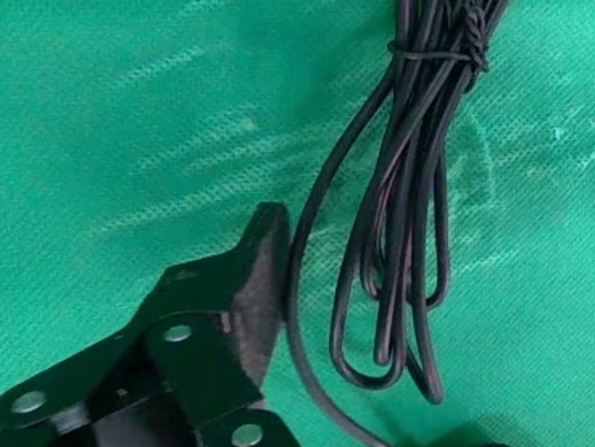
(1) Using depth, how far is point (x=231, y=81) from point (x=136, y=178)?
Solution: 2.9 cm
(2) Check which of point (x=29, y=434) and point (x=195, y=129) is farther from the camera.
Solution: point (x=195, y=129)
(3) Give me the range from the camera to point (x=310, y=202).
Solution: 16.2 cm
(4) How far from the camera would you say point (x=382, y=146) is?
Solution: 15.5 cm
